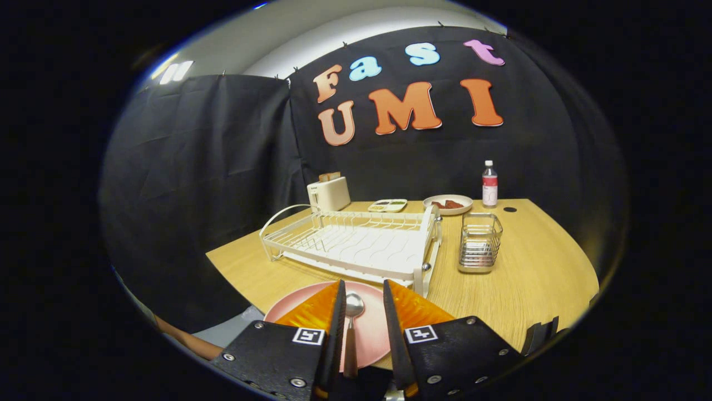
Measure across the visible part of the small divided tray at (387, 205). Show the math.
Real size ≈ 15.1 cm
Opposite edges: (370, 205), (406, 205)
Apparent size = 406 - 370 = 36 px
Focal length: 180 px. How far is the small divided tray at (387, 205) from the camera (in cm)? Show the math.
Distance from the camera = focal length × real size / apparent size = 180 × 15.1 / 36 = 75.5 cm
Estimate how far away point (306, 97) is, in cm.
99.9
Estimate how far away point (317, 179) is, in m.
1.190
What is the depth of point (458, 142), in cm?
67.2
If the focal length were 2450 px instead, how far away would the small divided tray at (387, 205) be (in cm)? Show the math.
Distance from the camera = focal length × real size / apparent size = 2450 × 15.1 / 36 = 1027.6 cm
